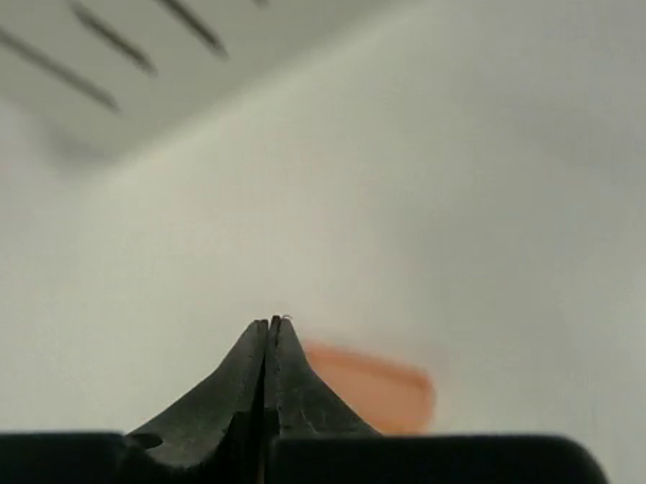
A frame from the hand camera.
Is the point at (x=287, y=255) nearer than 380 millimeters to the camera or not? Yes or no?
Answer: Yes.
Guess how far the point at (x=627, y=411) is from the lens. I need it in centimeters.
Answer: Approximately 20.1 centimeters.
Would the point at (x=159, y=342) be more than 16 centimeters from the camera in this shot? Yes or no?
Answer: Yes.
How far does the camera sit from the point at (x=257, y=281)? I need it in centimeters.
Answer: 27.9 centimeters.
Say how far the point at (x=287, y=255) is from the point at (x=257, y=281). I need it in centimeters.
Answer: Around 2.0 centimeters, point to point.
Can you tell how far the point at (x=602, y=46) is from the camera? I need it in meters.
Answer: That's 0.239 meters.
